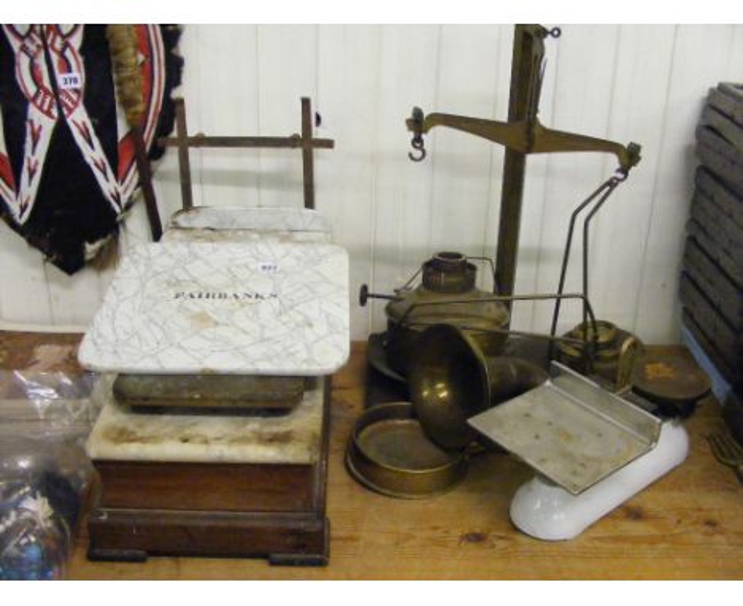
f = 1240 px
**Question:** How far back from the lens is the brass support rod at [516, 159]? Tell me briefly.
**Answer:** Maybe 5.5 feet.

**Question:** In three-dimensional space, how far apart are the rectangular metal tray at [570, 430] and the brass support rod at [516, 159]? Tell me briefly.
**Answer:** Around 1.3 feet.

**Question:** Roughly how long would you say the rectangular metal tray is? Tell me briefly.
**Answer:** 0.8 feet or so.

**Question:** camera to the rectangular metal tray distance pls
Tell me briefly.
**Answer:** 5.0 feet from the camera.

